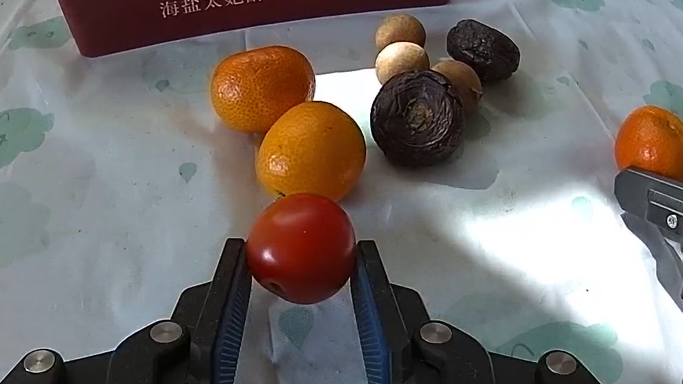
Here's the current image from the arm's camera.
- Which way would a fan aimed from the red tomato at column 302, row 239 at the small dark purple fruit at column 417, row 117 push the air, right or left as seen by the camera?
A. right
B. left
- A.
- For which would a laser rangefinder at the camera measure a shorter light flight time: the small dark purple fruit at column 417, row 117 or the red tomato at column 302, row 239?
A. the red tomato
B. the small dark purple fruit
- A.
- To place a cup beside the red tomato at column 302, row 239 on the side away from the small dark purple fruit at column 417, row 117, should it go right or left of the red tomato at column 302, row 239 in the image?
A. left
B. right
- A.
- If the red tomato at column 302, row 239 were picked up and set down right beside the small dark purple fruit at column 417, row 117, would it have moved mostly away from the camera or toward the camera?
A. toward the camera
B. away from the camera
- B.
